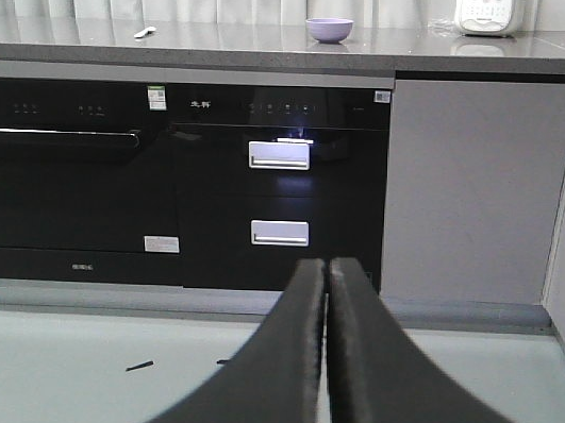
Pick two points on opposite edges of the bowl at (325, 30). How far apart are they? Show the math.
Physical size ≈ 11.2 cm
Edges: (309, 30), (350, 30)
Size in pixels = 350 - 309 = 41 px
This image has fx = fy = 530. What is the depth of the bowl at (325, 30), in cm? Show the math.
Depth = focal length · physical size / size in pixels = 530 · 11.2 / 41 = 144.8 cm
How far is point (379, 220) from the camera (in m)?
1.47
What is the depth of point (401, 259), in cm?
150.9
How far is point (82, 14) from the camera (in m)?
1.93
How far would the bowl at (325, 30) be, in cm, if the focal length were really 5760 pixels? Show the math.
Depth = focal length · physical size / size in pixels = 5760 · 11.2 / 41 = 1573.5 cm
